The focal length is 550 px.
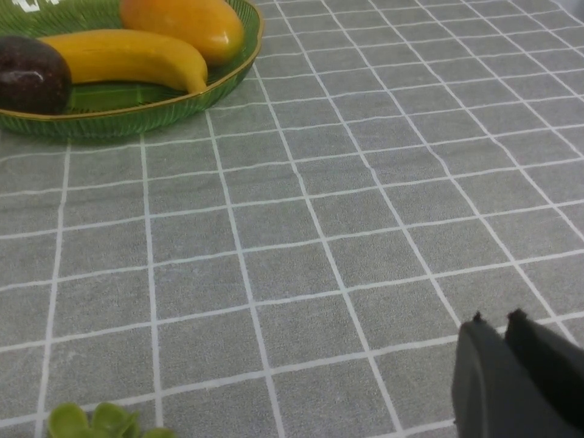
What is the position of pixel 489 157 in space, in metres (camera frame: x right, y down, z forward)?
(0.132, -0.041, 0.373)

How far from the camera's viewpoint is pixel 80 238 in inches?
12.40

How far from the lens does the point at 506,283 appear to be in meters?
0.291

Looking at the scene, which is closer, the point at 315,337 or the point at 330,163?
the point at 315,337

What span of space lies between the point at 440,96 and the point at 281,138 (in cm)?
13.6

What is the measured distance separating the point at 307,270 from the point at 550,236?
5.56 inches

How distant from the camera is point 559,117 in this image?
413 millimetres

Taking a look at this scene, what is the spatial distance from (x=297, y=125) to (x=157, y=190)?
11.6 cm

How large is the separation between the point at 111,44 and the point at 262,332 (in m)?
0.271

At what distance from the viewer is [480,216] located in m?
0.329

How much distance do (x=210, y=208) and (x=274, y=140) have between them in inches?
3.24

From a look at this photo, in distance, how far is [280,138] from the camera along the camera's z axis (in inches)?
15.43

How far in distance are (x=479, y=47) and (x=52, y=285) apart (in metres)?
0.408

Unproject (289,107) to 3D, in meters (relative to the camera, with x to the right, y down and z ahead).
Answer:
(-0.002, -0.085, 0.423)

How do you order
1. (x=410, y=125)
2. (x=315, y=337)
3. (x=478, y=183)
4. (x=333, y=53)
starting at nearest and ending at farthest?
(x=315, y=337)
(x=478, y=183)
(x=410, y=125)
(x=333, y=53)

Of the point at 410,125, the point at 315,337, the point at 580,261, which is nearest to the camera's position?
the point at 315,337

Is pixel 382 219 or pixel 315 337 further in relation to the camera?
pixel 382 219

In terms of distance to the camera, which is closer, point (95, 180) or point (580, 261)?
point (580, 261)

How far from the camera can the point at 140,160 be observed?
0.372 m

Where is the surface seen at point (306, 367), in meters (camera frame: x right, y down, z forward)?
(0.007, 0.068, 0.252)

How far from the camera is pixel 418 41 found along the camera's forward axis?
514 mm

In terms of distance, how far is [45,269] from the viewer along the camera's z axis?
0.297m

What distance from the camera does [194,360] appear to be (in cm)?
25.4
